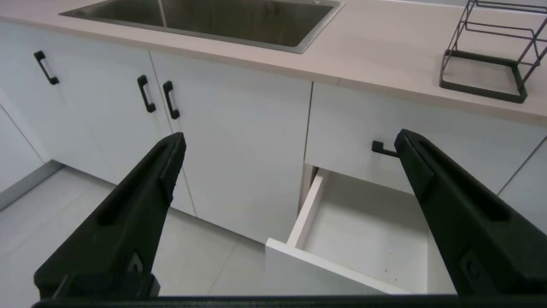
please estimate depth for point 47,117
104 cm.
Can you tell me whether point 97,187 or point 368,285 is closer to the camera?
Point 368,285.
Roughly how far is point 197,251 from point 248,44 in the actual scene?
78 cm.
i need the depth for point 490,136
47 cm.
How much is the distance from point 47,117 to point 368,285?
120 cm.
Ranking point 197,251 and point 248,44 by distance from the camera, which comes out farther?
Point 197,251.
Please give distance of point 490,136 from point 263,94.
42 cm.
